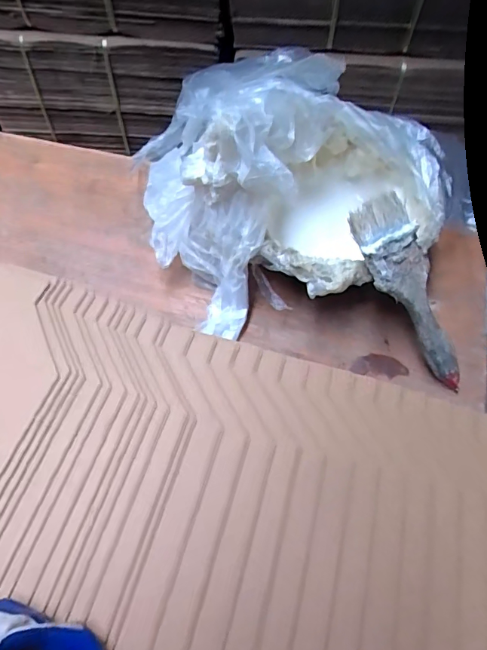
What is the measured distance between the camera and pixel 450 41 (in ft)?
2.47

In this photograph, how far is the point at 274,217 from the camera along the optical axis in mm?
428

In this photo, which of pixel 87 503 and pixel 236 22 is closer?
pixel 87 503

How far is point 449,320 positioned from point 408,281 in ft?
0.31

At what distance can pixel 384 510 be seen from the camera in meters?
0.32

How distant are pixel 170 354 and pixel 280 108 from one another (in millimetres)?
253

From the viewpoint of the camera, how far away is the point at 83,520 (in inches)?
11.28

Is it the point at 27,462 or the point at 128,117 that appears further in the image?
the point at 128,117

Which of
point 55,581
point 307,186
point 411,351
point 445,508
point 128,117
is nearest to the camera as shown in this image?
point 55,581

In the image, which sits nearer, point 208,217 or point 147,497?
point 147,497

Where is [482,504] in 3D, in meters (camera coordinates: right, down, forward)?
(0.175, 0.131, 0.322)

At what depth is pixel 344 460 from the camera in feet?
1.09

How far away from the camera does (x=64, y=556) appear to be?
0.28 m

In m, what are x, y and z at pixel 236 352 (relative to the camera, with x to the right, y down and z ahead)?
(-0.006, 0.023, 0.371)

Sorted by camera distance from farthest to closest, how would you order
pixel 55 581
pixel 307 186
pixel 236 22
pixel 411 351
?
pixel 236 22
pixel 307 186
pixel 411 351
pixel 55 581

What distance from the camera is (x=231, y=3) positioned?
75.6cm

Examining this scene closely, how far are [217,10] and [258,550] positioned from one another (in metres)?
0.85

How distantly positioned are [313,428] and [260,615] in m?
0.13

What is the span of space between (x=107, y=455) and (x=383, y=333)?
26.3cm

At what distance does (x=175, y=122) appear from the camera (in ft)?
1.48

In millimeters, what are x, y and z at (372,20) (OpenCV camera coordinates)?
(211, -500, 722)

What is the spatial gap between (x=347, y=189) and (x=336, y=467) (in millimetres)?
307

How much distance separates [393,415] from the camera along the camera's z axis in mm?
358
